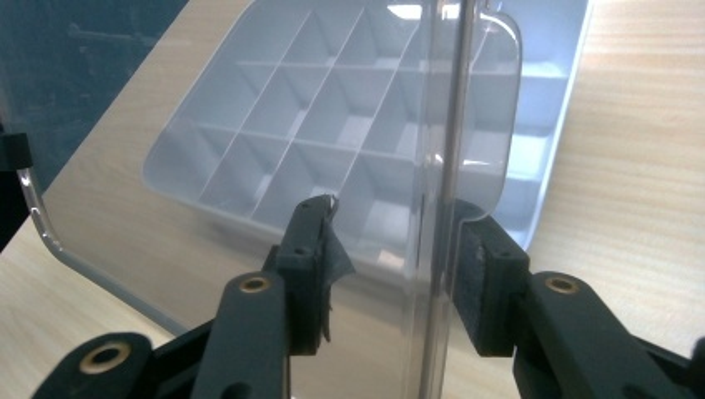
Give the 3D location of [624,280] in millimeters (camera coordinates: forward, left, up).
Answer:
(217, -165, -49)

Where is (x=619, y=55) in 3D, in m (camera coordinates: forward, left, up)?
(0.278, -0.207, 0.111)

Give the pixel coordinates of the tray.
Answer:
(275, 132)

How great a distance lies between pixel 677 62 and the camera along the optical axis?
259 mm

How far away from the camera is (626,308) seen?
0.211m

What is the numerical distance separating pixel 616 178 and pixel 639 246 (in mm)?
48

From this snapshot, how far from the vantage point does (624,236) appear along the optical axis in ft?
0.742

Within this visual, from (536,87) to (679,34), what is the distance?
4.16 inches

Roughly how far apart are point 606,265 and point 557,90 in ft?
0.441

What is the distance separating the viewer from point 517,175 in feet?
0.846

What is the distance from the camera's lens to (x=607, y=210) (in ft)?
0.776

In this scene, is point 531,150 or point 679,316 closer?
point 679,316

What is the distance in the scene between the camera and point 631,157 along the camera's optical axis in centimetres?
24.4

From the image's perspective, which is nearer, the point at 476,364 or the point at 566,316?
the point at 566,316

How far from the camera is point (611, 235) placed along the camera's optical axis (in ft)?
0.753

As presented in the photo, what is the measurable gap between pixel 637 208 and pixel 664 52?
12.9 cm

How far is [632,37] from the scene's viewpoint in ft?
0.918

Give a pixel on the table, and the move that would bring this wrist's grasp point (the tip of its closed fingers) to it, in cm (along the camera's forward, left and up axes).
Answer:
[639, 167], offset (12.7, -18.3, 2.8)

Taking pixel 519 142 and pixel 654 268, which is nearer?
pixel 654 268
